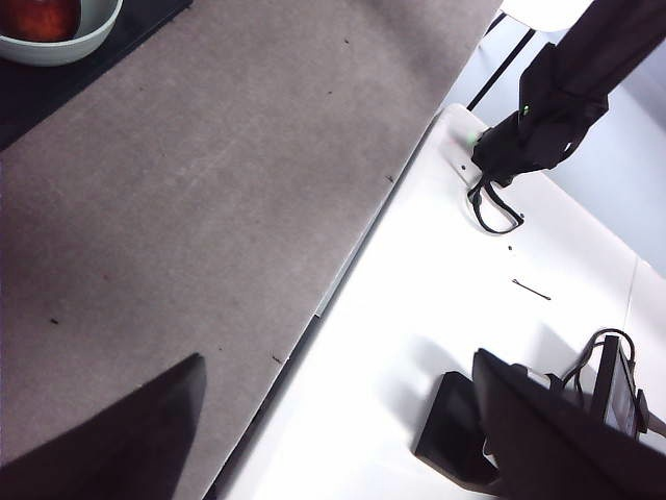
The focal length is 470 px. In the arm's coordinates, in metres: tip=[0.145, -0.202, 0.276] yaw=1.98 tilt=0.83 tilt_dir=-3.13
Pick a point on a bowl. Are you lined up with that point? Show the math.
Bowl: pixel (73, 35)
Spot straight below the gripper: (206, 417)
Offset right in the picture ≈ -0.131 m
Offset up in the picture ≈ 0.268 m
Picture right, in the arm's axes = (cos(yaw), sin(yaw)) = (cos(1.98), sin(1.98)) = (-0.398, 0.917)
Picture up, in the arm's axes = (-sin(yaw), cos(yaw)) = (-0.917, -0.398)
Move = offset right * picture right + offset up * picture up = -0.131 * (-0.398, 0.917) + 0.268 * (-0.917, -0.398) = (-0.194, -0.227) m
New position = tip + move = (0.145, -0.202) + (-0.194, -0.227) = (-0.049, -0.429) m
Length of the move = sqrt((-0.194)^2 + (-0.227)^2) = 0.299 m
Lined up (within 0.02 m)? 0.299 >= 0.02, so no
